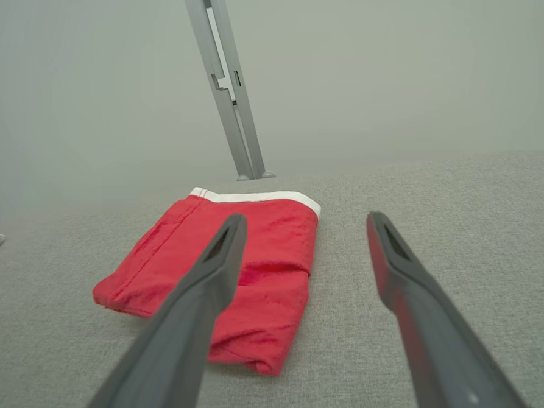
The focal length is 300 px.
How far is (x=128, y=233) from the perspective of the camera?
1.315 ft

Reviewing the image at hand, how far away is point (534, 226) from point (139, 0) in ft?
2.623

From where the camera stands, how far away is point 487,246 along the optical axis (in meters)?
0.253

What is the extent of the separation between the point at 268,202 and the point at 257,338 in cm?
14.3

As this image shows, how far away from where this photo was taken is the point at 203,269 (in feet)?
0.277

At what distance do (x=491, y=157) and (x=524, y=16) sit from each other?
0.413 metres

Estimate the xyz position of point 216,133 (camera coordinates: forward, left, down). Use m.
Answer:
(0.779, 0.140, -0.180)

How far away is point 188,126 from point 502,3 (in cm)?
74.7

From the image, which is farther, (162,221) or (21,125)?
(21,125)

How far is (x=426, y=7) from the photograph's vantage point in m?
0.578

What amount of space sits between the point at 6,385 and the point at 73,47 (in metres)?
0.734

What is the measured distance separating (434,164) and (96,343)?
448 millimetres

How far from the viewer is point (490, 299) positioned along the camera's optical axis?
0.689ft

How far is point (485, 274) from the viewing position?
0.228m

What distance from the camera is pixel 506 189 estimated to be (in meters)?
0.321

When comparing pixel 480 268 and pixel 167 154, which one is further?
pixel 167 154

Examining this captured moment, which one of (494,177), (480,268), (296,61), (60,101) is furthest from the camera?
(60,101)

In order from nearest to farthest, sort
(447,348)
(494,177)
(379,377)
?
1. (447,348)
2. (379,377)
3. (494,177)

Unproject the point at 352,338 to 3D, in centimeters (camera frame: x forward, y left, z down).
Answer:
(20.9, -5.7, 9.5)

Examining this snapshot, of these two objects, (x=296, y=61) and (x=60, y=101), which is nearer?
(x=296, y=61)

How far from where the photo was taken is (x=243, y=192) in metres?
0.447

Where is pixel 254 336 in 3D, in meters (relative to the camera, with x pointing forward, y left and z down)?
(0.195, 0.011, 0.085)

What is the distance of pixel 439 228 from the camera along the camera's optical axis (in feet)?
0.933
